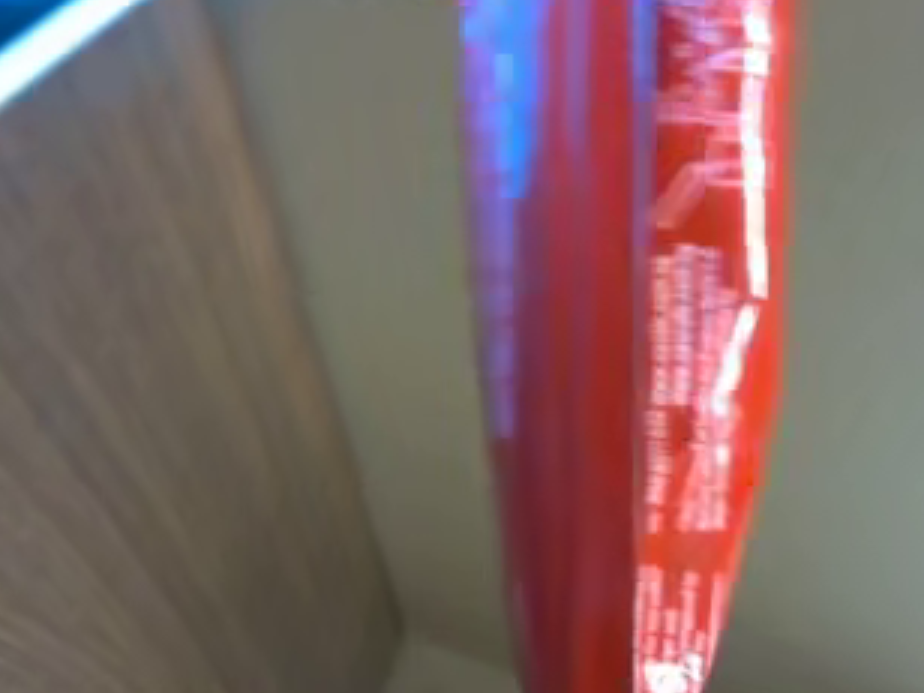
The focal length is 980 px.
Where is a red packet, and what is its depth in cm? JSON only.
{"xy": [625, 4], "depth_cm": 6.5}
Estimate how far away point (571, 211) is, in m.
0.07
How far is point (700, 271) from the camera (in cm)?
7.0
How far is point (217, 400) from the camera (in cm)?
32.4
